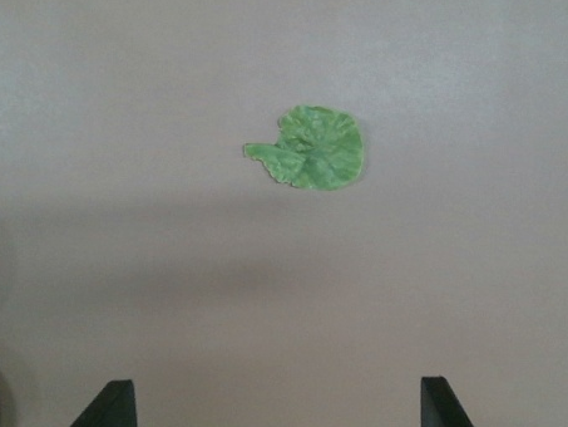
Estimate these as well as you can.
Query: The spot at pixel [284, 260] is how far from the spot at pixel [189, 310] (cm)? Just the number.
Result: 14.4
Query: What is the Euclidean distance between the spot at pixel [257, 65] and the spot at pixel [362, 20] (cm)? Just the number.
Result: 13.7
Query: What is the direct line distance between the spot at pixel [14, 117] and the spot at pixel [470, 79] (cm)? Just the number.
Result: 56.8
Query: camera to the spot at pixel [189, 310] distance pls
(in cm) Just the number.
Result: 65.1
